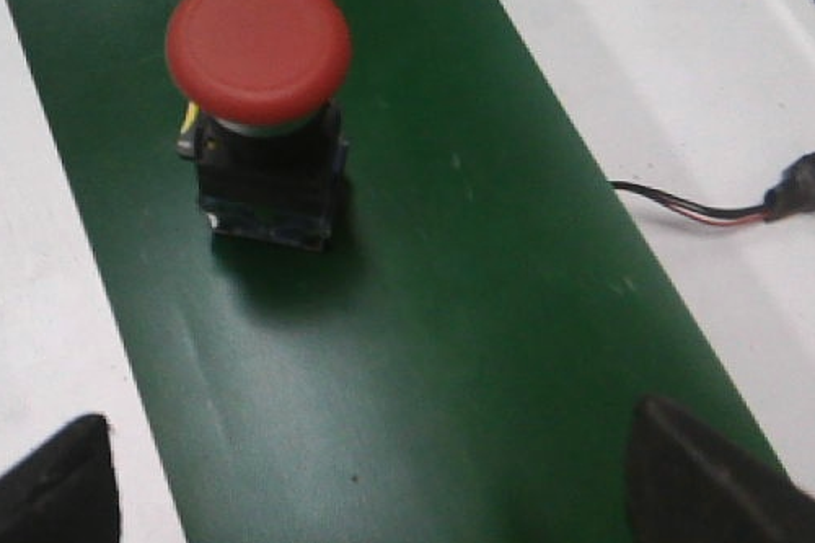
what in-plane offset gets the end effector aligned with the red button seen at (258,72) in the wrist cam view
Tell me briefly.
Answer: 2.4 centimetres left and 4.8 centimetres up in the gripper's frame.
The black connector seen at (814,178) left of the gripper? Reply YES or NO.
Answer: NO
